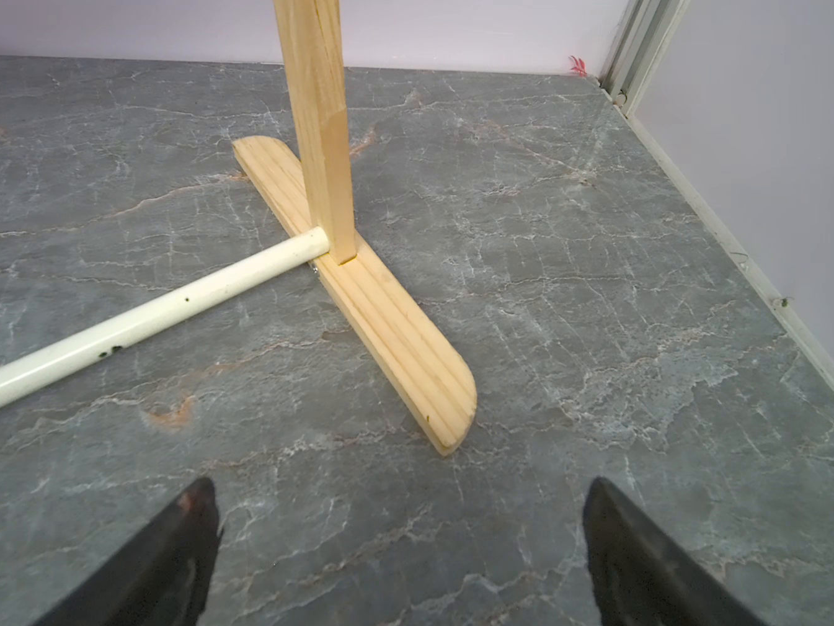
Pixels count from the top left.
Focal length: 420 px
[request] how far do the fingers have to go forward to get to the white rod at (251, 273)
[reply] 12.3 cm
[request] am i left of the white rod at (251, 273)
Write 1 for yes and 0 for no.
[reply] 0
